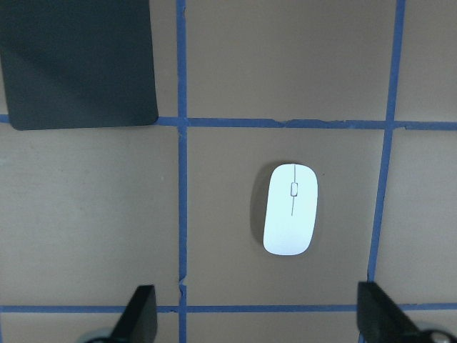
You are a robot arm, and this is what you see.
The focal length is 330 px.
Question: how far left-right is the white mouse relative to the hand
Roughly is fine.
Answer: Right 6 cm

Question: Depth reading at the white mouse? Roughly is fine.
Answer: 38 cm

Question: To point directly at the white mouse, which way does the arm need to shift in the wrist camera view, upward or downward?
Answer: Up

